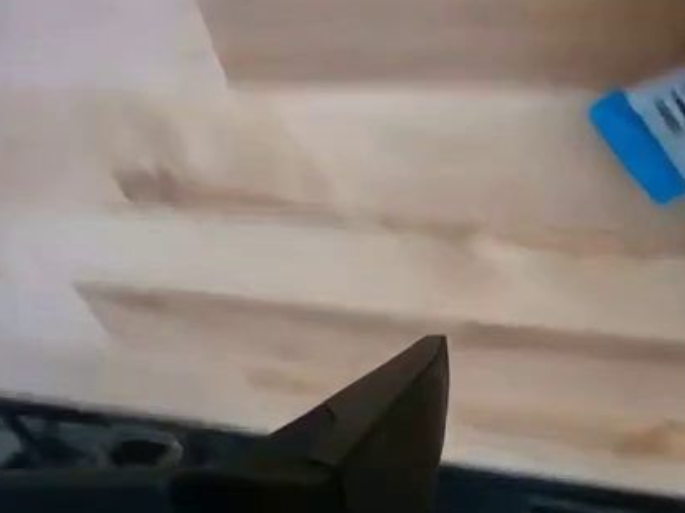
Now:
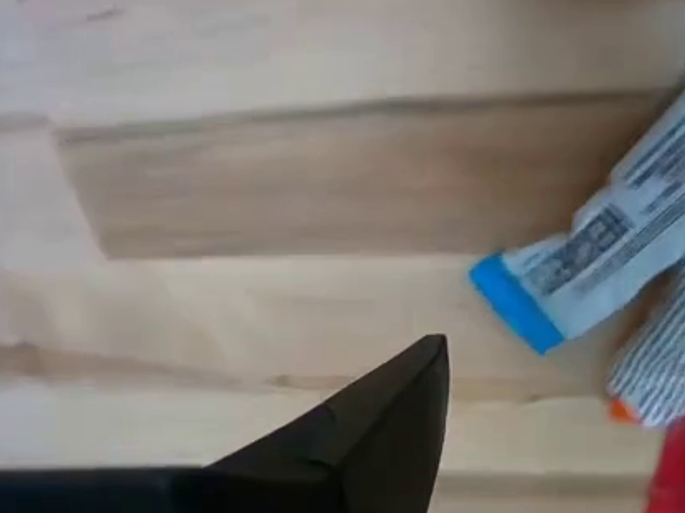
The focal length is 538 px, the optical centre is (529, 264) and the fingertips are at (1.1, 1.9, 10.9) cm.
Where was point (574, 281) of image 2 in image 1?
out of view
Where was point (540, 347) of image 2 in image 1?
[661, 196]
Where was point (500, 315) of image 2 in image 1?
[620, 160]
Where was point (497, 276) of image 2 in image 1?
[619, 115]
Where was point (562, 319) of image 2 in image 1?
out of view
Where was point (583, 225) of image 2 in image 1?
out of view
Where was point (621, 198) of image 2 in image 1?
out of view
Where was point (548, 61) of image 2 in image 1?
out of view
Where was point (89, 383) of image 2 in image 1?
[219, 214]
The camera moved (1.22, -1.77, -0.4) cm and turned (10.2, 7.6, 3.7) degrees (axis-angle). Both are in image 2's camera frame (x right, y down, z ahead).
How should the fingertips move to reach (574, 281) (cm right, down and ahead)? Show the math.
Same point in image 1: out of view, so can't triangulate
Estimated depth ≈ 13.9 cm
Right of the camera = (x - centre x) * depth / focal length = (574 - 529) * 13.9 / 538 = 1.2 cm
Down from the camera = (y - centre y) * depth / focal length = (281 - 264) * 13.9 / 538 = 0.4 cm
From the fingertips = (right, down, depth) - fingertips = (1.2, 0.4, 13.9) - (1.1, 1.9, 10.9) = (0.1, -1.5, 3.0) cm
Would the fingertips close on that exact spot? no
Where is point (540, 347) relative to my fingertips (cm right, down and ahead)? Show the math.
Same point in image 1: (661, 196)
Lens distortion: small
Without the rotation = (661, 196) rotated by (-10.2, -7.6, -3.7) degrees = (585, 287)
Parallax in y = 287 - 347 = -60 px
Pixels from centre = 287 - 264 = 23 px
Depth = (focal length * move down - pixels from centre * move ahead) / parallax = (538 * (-1.77) - 23 * (-0.4)) / (-60) = (-952.26 - (-9.2)) / (-60) = -943.06 / (-60) = 15.7 cm
Right of the camera = (x - centre x) * depth / focal length = (540 - 529) * 15.7 / 538 = 0.3 cm
Down from the camera = (y - centre y) * depth / focal length = (347 - 264) * 15.7 / 538 = 2.4 cm
From the fingertips = (right, down, depth) - fingertips = (0.3, 2.4, 15.7) - (1.1, 1.9, 10.9) = (-0.8, 0.5, 4.8) cm
Would the fingertips close on that exact spot? no
